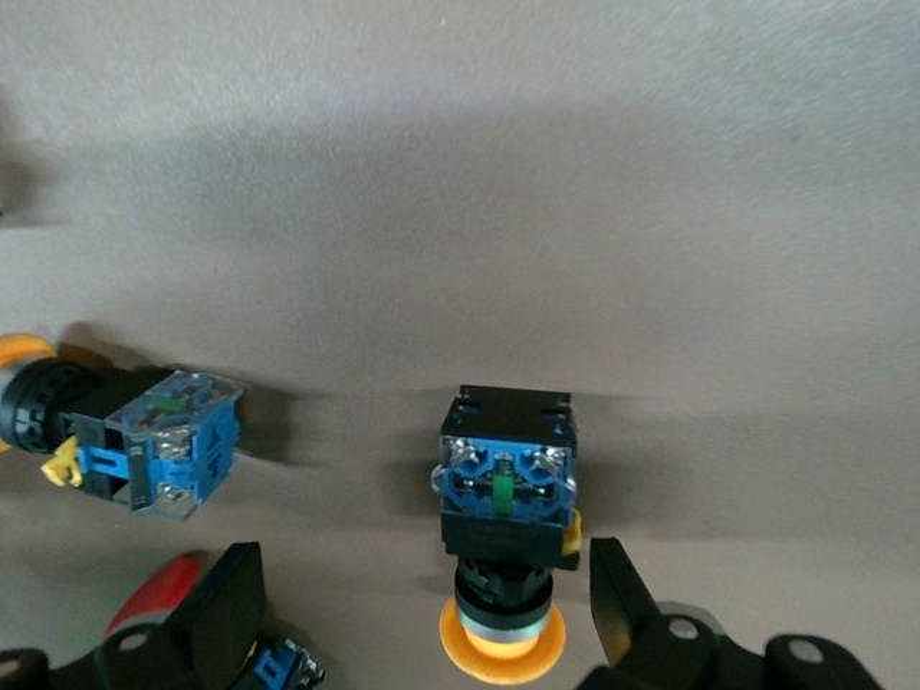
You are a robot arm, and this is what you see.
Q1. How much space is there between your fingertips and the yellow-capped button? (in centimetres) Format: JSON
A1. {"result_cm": 3.0}

